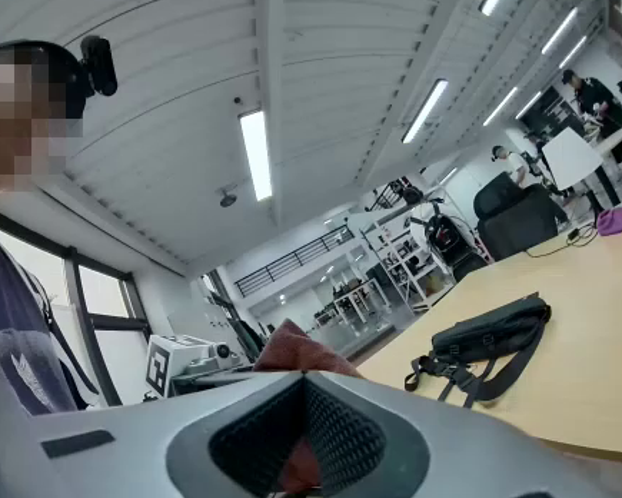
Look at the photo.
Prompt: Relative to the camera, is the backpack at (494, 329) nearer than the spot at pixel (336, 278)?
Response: Yep.

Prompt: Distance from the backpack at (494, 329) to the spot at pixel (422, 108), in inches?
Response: 134.3 in.

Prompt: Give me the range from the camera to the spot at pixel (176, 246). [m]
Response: 3.179 m.

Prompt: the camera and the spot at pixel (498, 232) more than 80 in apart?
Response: Nope.

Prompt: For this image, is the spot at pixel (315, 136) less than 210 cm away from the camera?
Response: Nope.

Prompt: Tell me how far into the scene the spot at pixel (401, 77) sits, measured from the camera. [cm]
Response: 240.7 cm.

